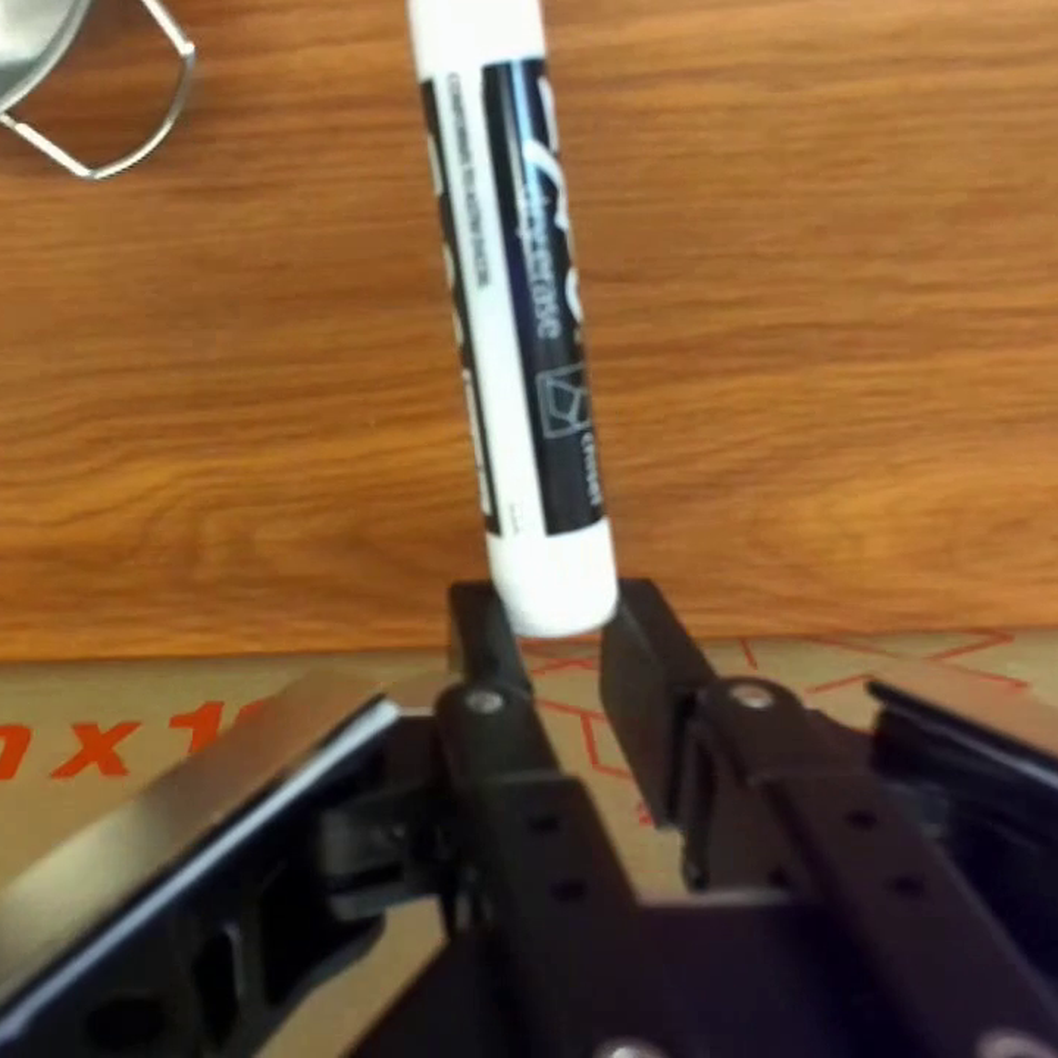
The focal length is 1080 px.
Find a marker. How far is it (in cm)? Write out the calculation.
Position in the image: (520, 438)
Opposite edges: (455, 322), (579, 305)
Size in pixels = sqrt((579 - 455)^2 + (322 - 305)^2) = 125 px
Actual size: about 1.7 cm
Distance = focal length * actual size / size in pixels = 1080 * 1.7 / 125 = 14.7 cm
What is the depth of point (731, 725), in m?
0.12
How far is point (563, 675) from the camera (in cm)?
32.4
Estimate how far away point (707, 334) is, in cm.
27.6
